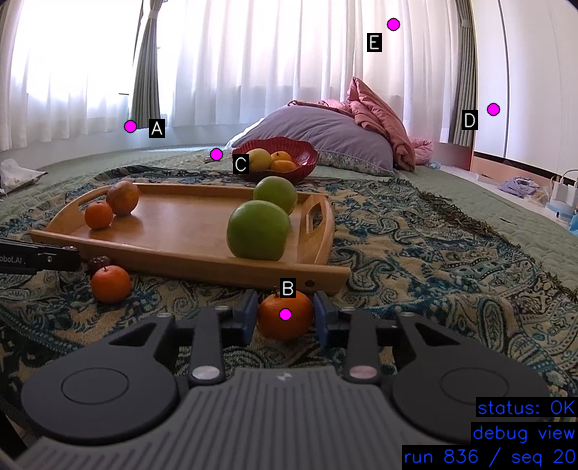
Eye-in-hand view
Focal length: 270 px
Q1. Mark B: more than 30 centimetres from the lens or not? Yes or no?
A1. no

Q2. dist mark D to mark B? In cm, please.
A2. Mark B lies at a distance from mark D of about 168.6 centimetres.

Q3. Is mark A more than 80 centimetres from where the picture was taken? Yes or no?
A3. yes

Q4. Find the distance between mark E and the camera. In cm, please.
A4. The camera is separated from mark E by 130.8 centimetres.

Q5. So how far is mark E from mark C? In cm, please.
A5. The distance of mark E from mark C is about 147.1 centimetres.

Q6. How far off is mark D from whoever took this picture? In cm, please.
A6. The camera sees mark D at a depth of 107.6 centimetres.

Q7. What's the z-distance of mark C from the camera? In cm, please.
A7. Judging by eye, mark C is 117.6 centimetres from the camera.

